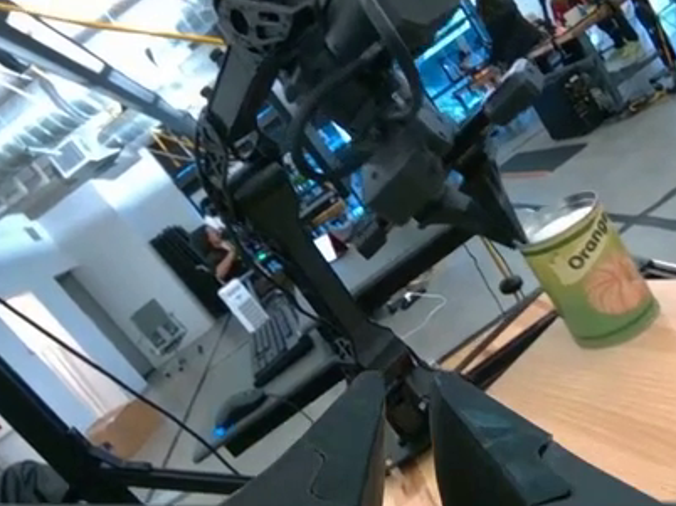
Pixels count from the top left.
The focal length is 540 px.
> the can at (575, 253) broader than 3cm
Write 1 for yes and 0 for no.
1
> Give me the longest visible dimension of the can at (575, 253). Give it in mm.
Approximately 114mm.
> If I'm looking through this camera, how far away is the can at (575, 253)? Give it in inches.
It's 16.0in away.
